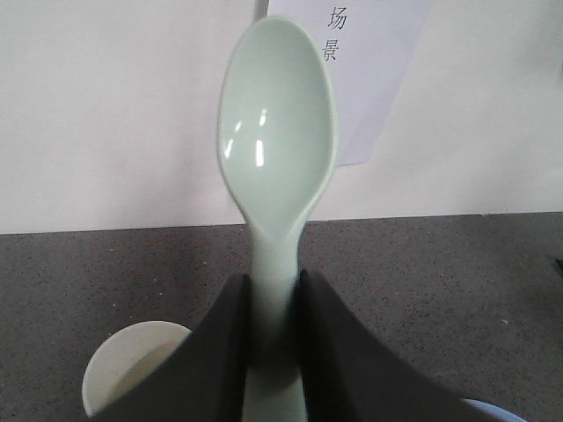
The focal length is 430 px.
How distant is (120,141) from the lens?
0.494 metres

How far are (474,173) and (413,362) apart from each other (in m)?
0.310

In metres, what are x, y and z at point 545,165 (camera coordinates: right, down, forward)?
(0.424, -0.042, 0.688)

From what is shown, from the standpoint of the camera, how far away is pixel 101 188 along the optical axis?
0.533 metres

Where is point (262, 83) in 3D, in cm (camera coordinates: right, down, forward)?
(-0.3, -3.3, 13.4)

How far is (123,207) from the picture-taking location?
56.1 cm

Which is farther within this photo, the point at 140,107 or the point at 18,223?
the point at 18,223

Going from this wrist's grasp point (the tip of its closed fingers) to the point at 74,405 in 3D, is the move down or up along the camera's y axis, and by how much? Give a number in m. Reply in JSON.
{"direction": "down", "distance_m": 0.169}

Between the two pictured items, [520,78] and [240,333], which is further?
[520,78]

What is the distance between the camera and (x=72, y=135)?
0.475 metres

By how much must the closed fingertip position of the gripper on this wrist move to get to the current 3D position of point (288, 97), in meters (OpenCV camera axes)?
(0.005, -0.059, 0.012)

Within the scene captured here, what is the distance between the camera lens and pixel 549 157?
676mm

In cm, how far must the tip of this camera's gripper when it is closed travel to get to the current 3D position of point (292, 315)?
1.2

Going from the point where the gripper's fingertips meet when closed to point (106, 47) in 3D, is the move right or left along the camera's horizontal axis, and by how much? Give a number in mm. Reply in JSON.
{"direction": "left", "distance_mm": 155}

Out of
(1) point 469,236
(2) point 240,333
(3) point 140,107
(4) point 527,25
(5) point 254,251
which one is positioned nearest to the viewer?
(2) point 240,333

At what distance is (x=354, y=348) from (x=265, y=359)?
0.032 m

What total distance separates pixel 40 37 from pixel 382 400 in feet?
1.419

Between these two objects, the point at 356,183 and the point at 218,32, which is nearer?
the point at 218,32

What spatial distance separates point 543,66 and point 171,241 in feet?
1.712

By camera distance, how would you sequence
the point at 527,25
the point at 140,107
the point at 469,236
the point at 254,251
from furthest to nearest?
the point at 469,236 > the point at 527,25 > the point at 140,107 > the point at 254,251

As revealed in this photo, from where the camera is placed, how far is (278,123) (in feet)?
0.429

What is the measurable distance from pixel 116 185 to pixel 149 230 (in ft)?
0.276

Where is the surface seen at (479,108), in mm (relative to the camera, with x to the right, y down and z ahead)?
(272, -110, 579)

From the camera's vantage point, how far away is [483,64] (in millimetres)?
532

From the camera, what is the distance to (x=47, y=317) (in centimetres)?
47.5

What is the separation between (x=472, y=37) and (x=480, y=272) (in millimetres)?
326

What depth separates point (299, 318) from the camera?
11.2 centimetres
